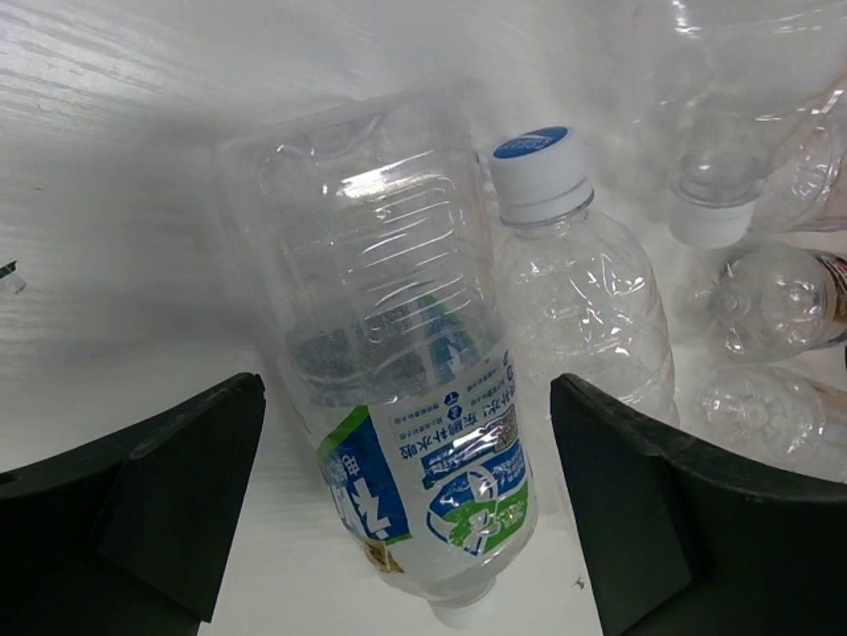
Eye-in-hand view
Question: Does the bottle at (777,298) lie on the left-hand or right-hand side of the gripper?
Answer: Right!

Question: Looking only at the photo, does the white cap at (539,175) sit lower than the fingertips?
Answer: No.

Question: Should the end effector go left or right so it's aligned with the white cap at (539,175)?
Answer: I'm going with right.

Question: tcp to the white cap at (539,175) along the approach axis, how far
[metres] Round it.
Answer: Estimated 0.05 metres.

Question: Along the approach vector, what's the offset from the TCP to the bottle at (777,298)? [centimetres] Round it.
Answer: 8 centimetres ahead.

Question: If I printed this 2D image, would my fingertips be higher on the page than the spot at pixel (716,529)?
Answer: Yes.

